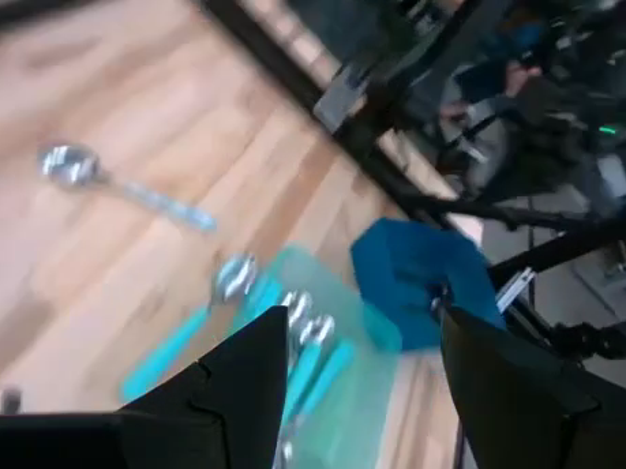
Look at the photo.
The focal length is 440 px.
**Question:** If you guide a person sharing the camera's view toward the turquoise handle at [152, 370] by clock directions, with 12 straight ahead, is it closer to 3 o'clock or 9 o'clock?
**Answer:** 9 o'clock

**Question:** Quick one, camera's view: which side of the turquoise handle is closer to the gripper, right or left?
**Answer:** right

